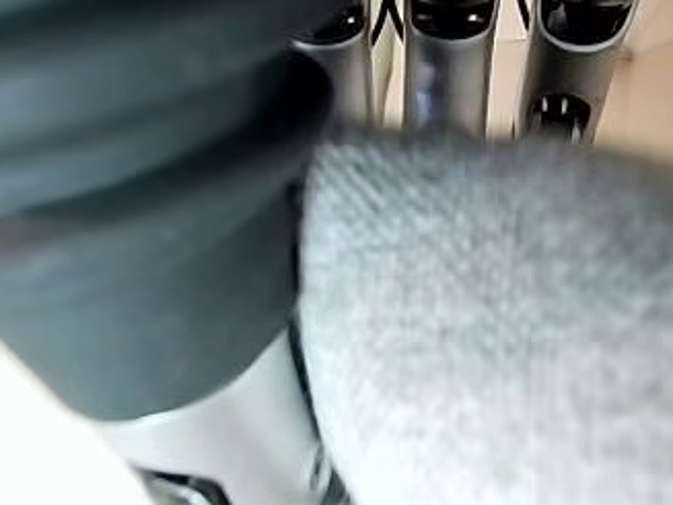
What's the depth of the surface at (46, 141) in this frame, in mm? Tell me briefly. The surface at (46, 141) has a depth from the camera of 53 mm.
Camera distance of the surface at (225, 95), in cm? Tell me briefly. The estimated depth of the surface at (225, 95) from the camera is 6.1 cm.
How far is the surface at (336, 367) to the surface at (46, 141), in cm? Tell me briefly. distance from the surface at (336, 367) to the surface at (46, 141) is roughly 4.8 cm
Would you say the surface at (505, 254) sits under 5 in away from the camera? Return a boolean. true
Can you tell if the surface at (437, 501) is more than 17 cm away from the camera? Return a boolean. false
